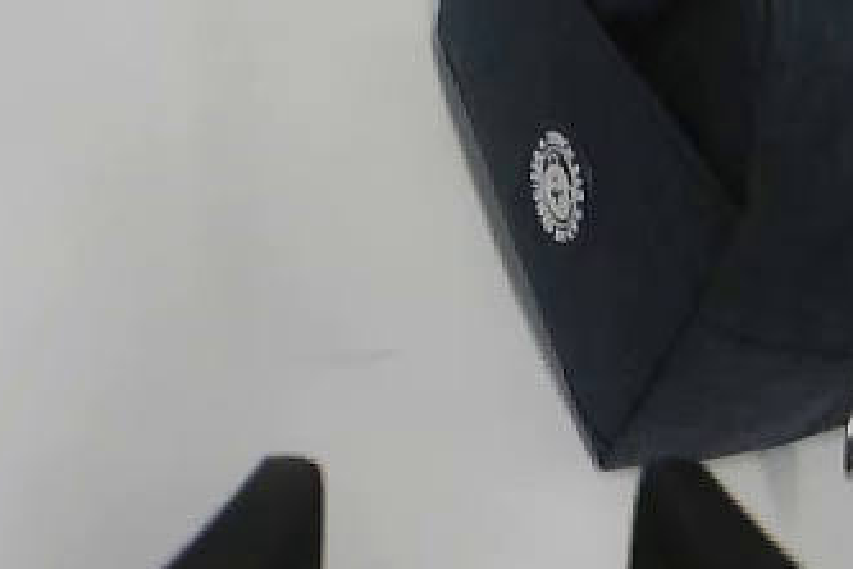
### To protect a centred gripper from the lunch bag at (762, 70), on which side should a bumper pad go, left or right?
right

### If someone accidentally deleted half the image and the lunch bag at (762, 70) vanished, which half went, left or right?
right

